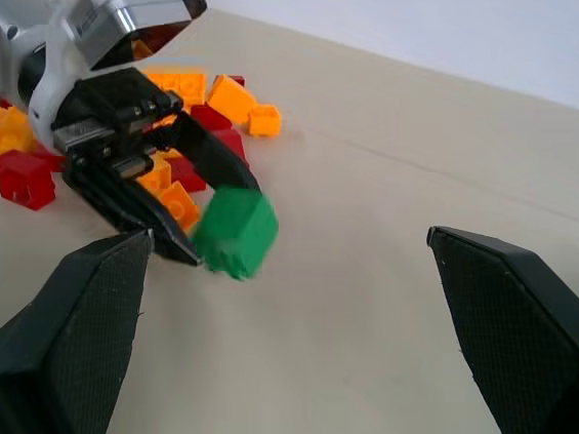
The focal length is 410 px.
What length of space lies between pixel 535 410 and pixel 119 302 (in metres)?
0.076

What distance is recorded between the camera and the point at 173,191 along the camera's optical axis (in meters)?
0.271

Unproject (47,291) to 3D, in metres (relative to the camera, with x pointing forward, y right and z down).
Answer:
(0.065, -0.040, 0.012)

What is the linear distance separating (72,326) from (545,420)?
0.248 feet

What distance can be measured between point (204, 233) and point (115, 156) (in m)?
0.061

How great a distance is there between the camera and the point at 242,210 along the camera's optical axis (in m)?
0.218

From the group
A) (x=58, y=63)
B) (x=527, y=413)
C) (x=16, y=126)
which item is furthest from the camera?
(x=16, y=126)

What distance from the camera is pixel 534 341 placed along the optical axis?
0.066 metres

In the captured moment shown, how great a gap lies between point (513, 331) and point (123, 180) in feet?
0.562

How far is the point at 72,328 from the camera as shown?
0.060 meters

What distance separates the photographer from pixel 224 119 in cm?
35.2

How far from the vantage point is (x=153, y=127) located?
0.745 ft

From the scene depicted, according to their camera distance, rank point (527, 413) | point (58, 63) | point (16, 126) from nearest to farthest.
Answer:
1. point (527, 413)
2. point (58, 63)
3. point (16, 126)

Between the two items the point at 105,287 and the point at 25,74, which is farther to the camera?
the point at 25,74

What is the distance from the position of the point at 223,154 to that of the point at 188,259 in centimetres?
7.1

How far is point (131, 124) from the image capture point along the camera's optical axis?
0.197m

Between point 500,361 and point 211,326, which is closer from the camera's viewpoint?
point 500,361

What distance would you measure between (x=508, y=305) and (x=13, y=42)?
24.6cm

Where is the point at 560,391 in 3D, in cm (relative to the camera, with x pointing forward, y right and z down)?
(6.2, 4.1, 2.6)

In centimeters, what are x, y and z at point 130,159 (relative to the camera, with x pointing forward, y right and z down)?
(21.7, -8.7, -3.1)

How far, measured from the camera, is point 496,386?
7.6 centimetres

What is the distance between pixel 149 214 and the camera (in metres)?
0.186

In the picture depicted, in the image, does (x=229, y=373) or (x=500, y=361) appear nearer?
(x=500, y=361)
